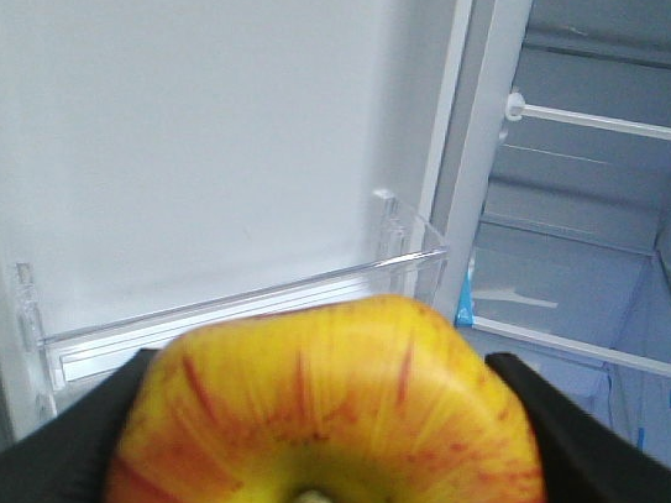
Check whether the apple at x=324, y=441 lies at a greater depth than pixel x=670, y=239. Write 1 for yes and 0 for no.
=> 0
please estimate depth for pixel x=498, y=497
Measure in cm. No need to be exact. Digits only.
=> 7
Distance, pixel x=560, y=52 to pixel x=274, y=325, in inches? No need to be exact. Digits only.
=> 41
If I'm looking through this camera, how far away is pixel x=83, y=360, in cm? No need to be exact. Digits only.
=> 39
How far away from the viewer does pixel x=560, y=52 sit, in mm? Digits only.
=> 994
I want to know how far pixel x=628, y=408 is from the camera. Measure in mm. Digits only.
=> 1034
